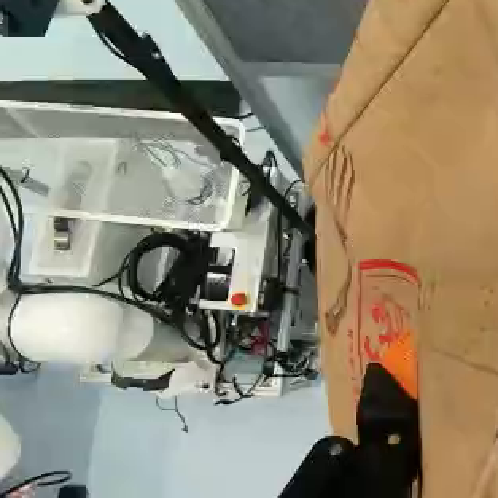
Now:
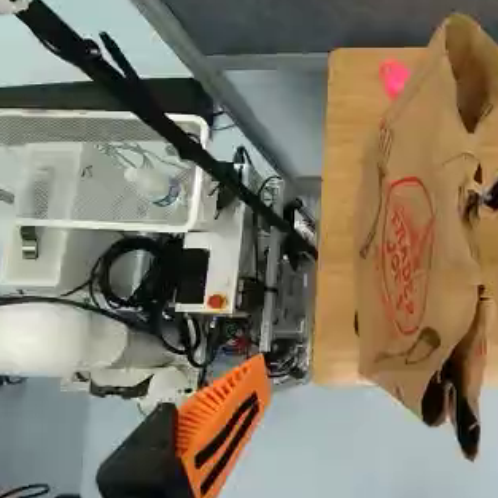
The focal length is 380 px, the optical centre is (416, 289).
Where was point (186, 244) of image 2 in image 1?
[213, 242]
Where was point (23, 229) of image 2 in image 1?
[56, 220]
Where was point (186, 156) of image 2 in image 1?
[226, 158]
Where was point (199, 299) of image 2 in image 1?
[223, 297]
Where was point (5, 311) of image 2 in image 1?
[44, 299]
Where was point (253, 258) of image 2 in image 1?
[276, 260]
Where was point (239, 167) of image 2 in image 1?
[267, 170]
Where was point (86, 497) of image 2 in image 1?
[93, 488]
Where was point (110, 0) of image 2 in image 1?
[143, 2]
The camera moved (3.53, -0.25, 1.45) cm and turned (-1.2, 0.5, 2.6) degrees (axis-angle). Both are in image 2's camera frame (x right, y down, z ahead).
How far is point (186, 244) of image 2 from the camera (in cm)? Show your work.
Same point in image 1: (213, 242)
Lens distortion: small
With the camera's turn undone = (213, 242) rotated by (1.2, -0.5, -2.6) degrees = (206, 243)
Disparity in x = 206 - 186 = 20 px
Pixels from centre = 206 - 416 = -210 px
Depth = (focal length * move right - pixels from centre * move ahead) / disparity = (380 * 3.53 - (-210) * 1.45) / 20 = (1341.4 - (-304.5)) / 20 = 1645.9 / 20 = 82.3 cm
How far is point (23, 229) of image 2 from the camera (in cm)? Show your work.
Same point in image 1: (56, 220)
Lens distortion: too large to triangulate
Depth by eye ~ 74.1 cm
